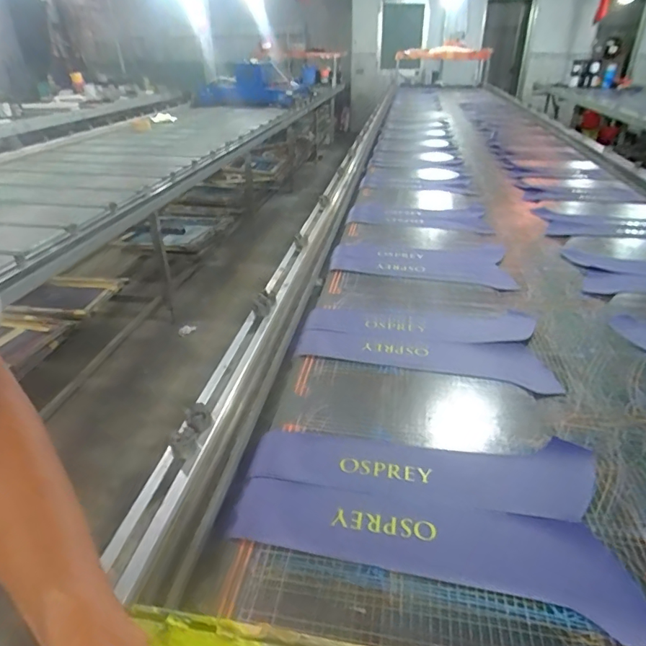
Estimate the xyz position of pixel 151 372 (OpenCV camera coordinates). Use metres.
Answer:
(-0.774, 0.222, 2.126)

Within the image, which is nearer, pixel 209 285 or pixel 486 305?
pixel 486 305

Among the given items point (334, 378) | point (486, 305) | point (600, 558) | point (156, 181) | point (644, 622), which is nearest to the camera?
point (644, 622)

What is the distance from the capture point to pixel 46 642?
1.000 ft

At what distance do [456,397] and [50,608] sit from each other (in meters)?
0.621

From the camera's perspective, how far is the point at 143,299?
94.76 inches

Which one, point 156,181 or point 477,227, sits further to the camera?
point 156,181

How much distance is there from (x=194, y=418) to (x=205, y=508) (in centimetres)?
13.1

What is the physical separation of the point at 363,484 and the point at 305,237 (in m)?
0.769

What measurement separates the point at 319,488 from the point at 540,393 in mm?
406

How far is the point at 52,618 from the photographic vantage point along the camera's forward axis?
12.22 inches

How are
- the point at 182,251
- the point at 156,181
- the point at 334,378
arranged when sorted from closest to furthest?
the point at 334,378 < the point at 156,181 < the point at 182,251

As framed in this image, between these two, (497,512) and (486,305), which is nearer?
(497,512)

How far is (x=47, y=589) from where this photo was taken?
12.45 inches

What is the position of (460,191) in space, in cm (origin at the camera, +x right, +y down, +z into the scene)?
(51.6, -49.5, 177.4)

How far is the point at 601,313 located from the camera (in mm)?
994

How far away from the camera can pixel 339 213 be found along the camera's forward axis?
163.2 cm

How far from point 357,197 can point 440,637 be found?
1.478 m

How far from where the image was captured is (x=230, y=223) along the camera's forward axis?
279.5 centimetres

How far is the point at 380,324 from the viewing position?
97.5cm

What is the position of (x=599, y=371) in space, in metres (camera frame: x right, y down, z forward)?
(0.488, 0.086, 0.834)

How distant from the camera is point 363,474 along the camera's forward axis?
0.651m

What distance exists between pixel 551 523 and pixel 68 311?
1961 mm
